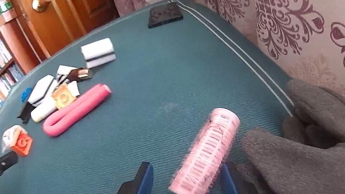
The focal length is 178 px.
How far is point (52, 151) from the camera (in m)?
0.185
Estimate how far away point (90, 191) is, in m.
0.143
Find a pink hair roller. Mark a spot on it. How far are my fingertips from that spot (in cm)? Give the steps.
Where the fingertips would meet: at (187, 169), depth ≈ 12.9 cm
Pink hair roller: at (206, 153), depth ≈ 11.0 cm
Forward = object depth - fingertip depth = 11.0 - 12.9 = -1.9 cm
Right of the fingertips ≈ 1.1 cm
Down from the fingertips ≈ -1.6 cm
Straight-line distance = √(forward² + right² + down²) = √((-1.9)² + 1.1² + (-1.6)²) = 2.7 cm
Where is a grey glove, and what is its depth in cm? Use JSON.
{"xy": [333, 174], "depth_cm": 6.6}
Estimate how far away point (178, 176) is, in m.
0.111
